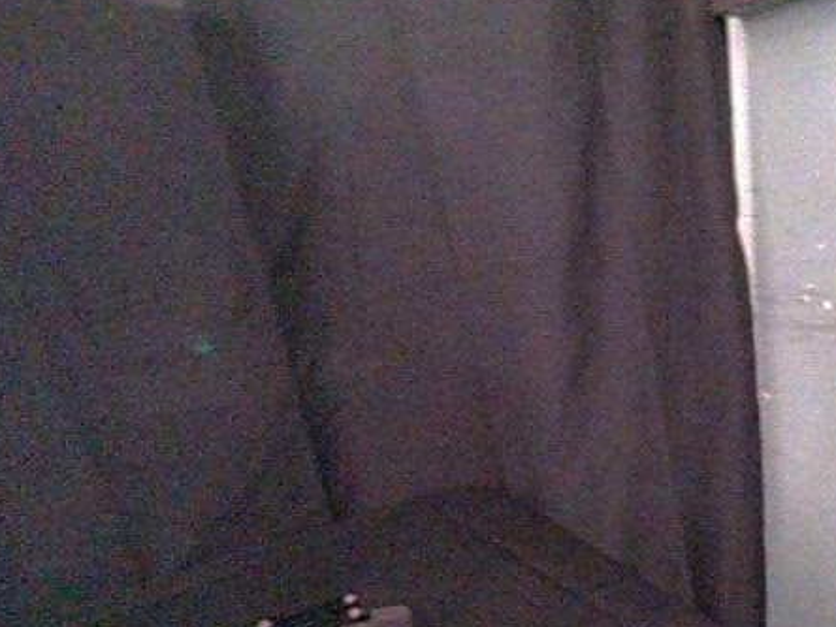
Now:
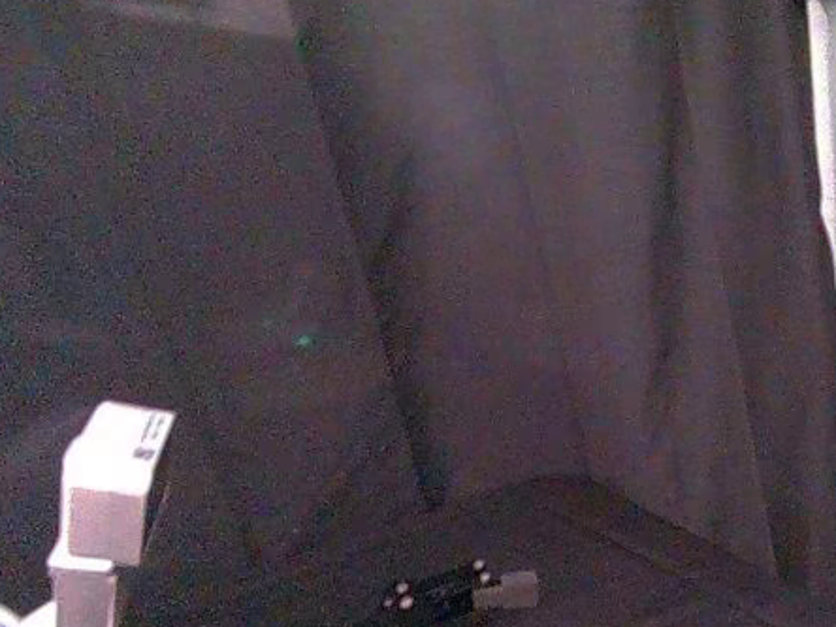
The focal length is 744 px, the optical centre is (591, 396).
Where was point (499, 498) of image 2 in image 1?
[408, 508]
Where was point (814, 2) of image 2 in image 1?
[733, 21]
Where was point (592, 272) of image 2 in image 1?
[508, 280]
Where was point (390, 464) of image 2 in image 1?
[293, 473]
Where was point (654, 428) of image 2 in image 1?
[569, 439]
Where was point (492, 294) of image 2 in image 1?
[403, 300]
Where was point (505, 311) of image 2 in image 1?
[417, 318]
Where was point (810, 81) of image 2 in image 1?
[730, 98]
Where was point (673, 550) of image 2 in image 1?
[576, 568]
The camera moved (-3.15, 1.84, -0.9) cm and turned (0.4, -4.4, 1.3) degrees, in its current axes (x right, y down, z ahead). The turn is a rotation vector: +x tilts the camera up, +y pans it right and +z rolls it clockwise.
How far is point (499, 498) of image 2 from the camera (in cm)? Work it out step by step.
In image 1: (408, 508)
Lens distortion: small
With the camera's turn undone = (408, 508) rotated by (-0.4, 4.4, -1.3) degrees = (470, 515)
Disparity in x = 470 − 499 = -29 px
Pixels from centre = 470 − 591 = -121 px
Depth = (focal length × move right − pixels from centre × move ahead) / disparity = (744 × (-3.15) − (-121) × (-0.9)) / (-29) = (-2343.6 − 108.9) / (-29) = -2452.5 / (-29) = 84.6 cm
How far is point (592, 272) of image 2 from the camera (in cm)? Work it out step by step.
In image 1: (508, 280)
Lens distortion: small
With the camera's turn undone = (508, 280) rotated by (-0.4, 4.4, -1.3) degrees = (563, 287)
Disparity in x = 563 − 592 = -29 px
Pixels from centre = 563 − 591 = -28 px
Depth = (focal length × move right − pixels from centre × move ahead) / disparity = (744 × (-3.15) − (-28) × (-0.9)) / (-29) = (-2343.6 − 25.2) / (-29) = -2368.8 / (-29) = 81.7 cm
